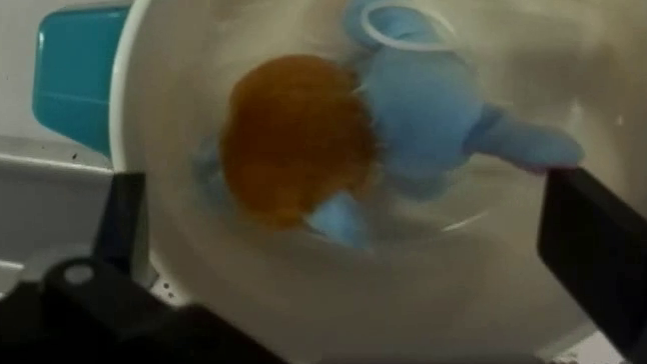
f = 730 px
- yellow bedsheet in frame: No.
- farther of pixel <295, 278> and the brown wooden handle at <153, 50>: Not in view.
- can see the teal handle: Yes.
